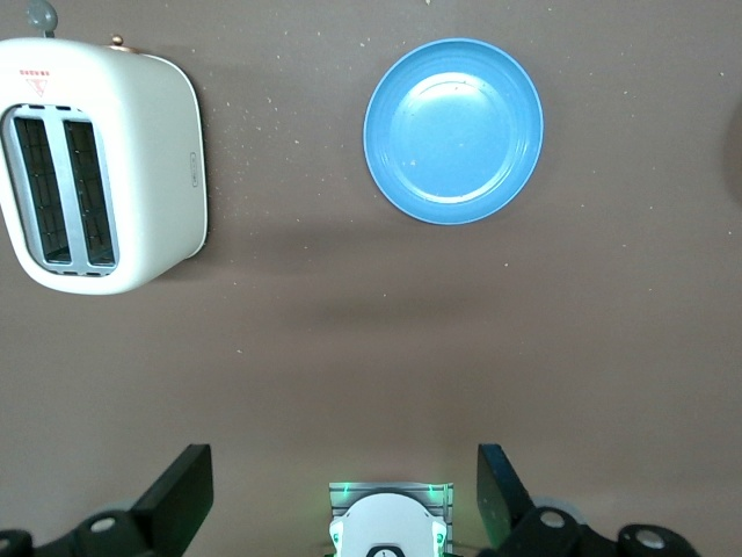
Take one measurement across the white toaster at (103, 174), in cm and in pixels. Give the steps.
Actual span ≈ 21.7 cm
Opposite edges: (103, 46), (103, 294)
Span in the image = 294 − 46 = 248 px
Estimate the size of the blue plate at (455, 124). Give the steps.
Actual span ≈ 19.7 cm
Opposite edges: (453, 38), (453, 223)
Span in the image = 223 − 38 = 185 px
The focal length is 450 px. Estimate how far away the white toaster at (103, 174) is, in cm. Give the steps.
Distance = focal length × actual span / span in the image = 450 × 21.7 / 248 = 39.4 cm
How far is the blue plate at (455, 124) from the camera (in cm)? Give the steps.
Distance = focal length × actual span / span in the image = 450 × 19.7 / 185 = 47.9 cm
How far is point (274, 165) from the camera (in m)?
0.539
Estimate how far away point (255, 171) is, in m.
0.542
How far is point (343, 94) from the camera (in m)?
0.510
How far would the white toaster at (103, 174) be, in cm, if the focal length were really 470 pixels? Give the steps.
Distance = focal length × actual span / span in the image = 470 × 21.7 / 248 = 41.1 cm
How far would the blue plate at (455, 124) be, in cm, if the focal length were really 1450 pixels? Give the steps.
Distance = focal length × actual span / span in the image = 1450 × 19.7 / 185 = 154.4 cm
